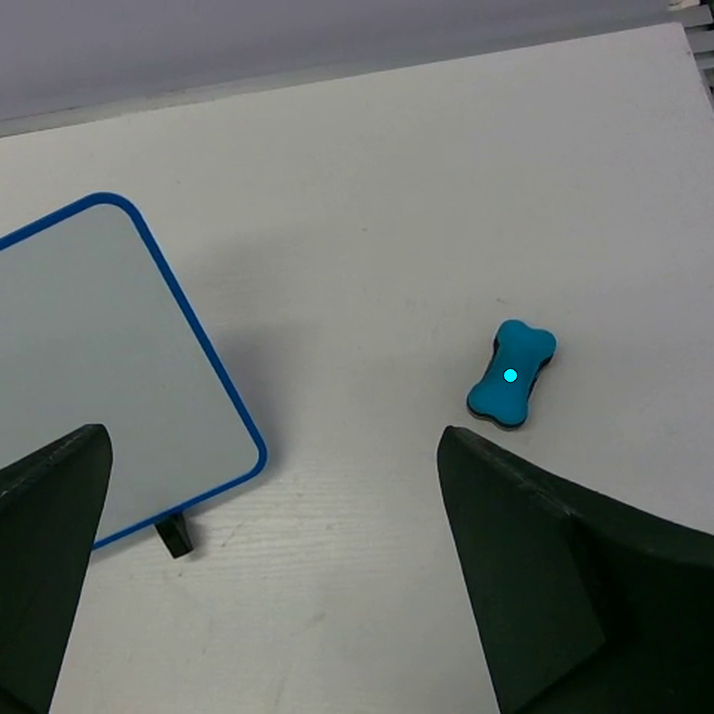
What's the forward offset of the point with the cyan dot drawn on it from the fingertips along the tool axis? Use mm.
159
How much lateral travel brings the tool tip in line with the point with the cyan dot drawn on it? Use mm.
right by 161
